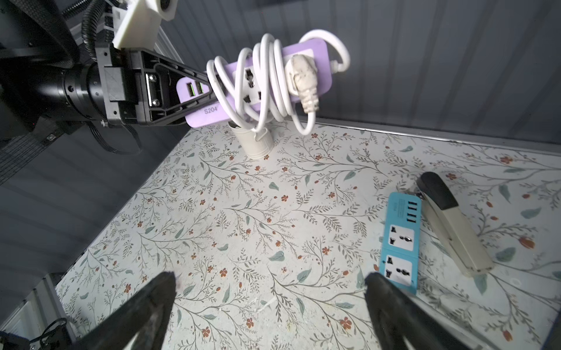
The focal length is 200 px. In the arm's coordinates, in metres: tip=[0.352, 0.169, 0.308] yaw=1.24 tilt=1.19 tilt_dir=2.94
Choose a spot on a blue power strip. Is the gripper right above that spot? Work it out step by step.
Blue power strip: pixel (402, 230)
Where the gripper would land: (328, 330)
Error right in the picture ≈ 0.144 m
Error up in the picture ≈ 0.121 m
Picture right, in the arm's axes = (cos(yaw), sin(yaw)) = (cos(1.24), sin(1.24)) = (0.325, 0.946)
Picture up, in the arm's axes = (-sin(yaw), cos(yaw)) = (-0.946, 0.325)
Move = error right · picture right + error up · picture up = 0.144 · (0.325, 0.946) + 0.121 · (-0.946, 0.325) = (-0.068, 0.176) m
New position = tip + move = (0.352, 0.169) + (-0.068, 0.176) = (0.284, 0.345) m
Length of the move = √((-0.068)² + 0.176²) = 0.189 m
Lined up (within 0.02 m)? 0.189 ≥ 0.02, so no
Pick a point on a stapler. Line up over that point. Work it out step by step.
Stapler: pixel (450, 225)
Where the gripper would land: (328, 330)
Error right in the picture ≈ 0.206 m
Error up in the picture ≈ 0.115 m
Picture right, in the arm's axes = (cos(yaw), sin(yaw)) = (cos(1.24), sin(1.24)) = (0.325, 0.946)
Picture up, in the arm's axes = (-sin(yaw), cos(yaw)) = (-0.946, 0.325)
Move = error right · picture right + error up · picture up = 0.206 · (0.325, 0.946) + 0.115 · (-0.946, 0.325) = (-0.042, 0.232) m
New position = tip + move = (0.352, 0.169) + (-0.042, 0.232) = (0.310, 0.401) m
Length of the move = √((-0.042)² + 0.232²) = 0.236 m
Already lined up (within 0.02 m)? 0.236 ≥ 0.02, so no
